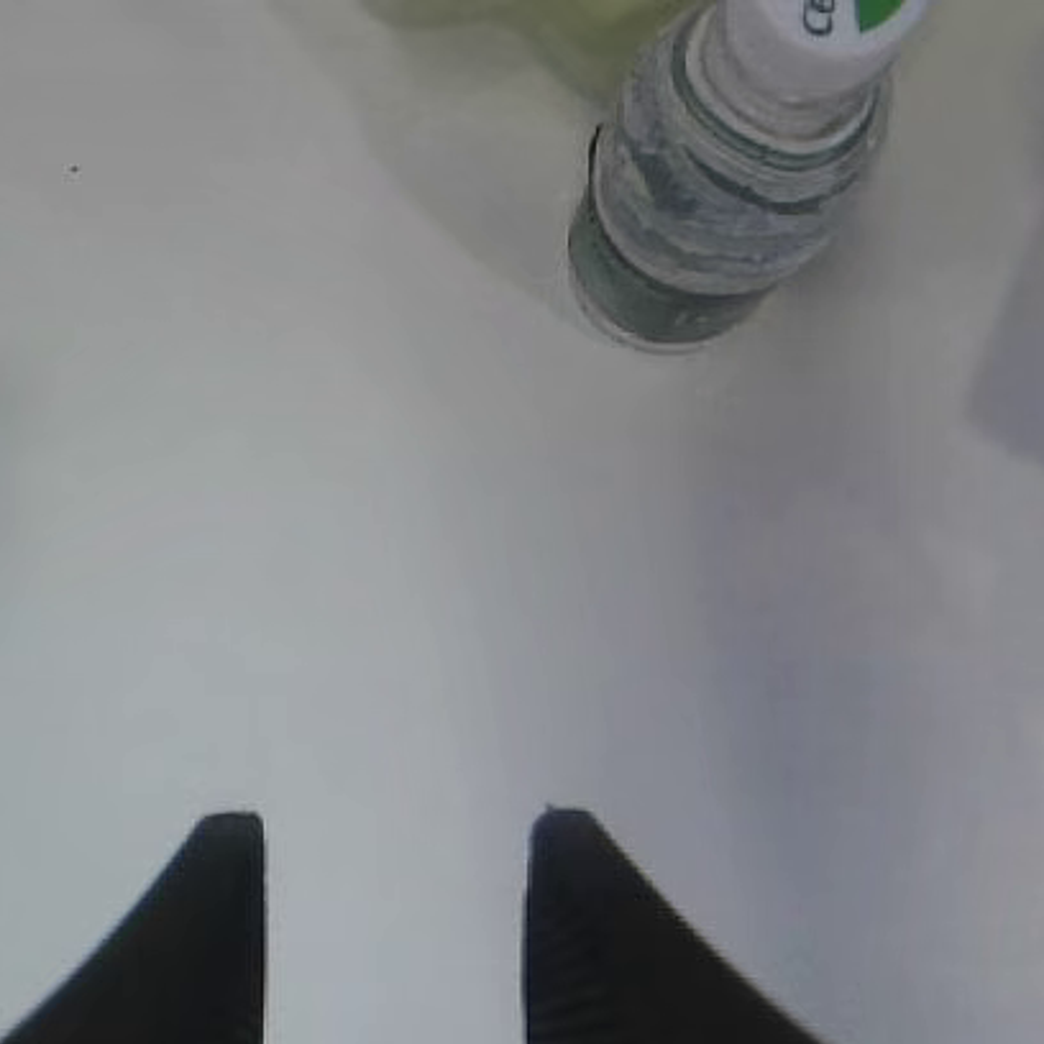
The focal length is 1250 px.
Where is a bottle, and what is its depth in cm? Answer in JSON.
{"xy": [735, 152], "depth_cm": 25.1}
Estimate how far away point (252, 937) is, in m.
0.108
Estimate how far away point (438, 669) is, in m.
0.389
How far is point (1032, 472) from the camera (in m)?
0.377
